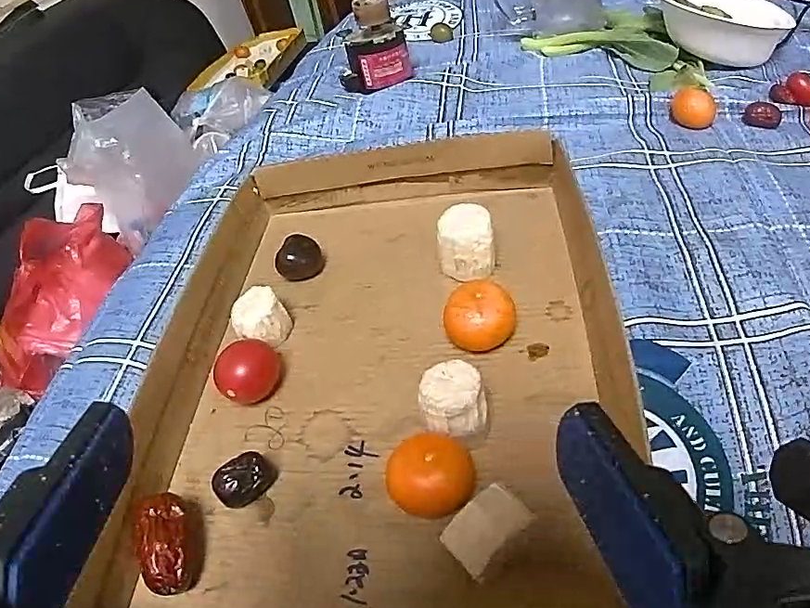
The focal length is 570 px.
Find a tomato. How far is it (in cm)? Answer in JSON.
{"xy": [248, 367], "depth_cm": 25.7}
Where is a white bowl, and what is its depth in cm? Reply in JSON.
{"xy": [753, 27], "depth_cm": 36.3}
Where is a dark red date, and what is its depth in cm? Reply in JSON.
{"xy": [165, 534], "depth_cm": 19.6}
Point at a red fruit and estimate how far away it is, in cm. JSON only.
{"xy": [804, 90], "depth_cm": 34.4}
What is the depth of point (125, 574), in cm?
19.7
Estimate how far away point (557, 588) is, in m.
0.167
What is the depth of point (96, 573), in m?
0.183
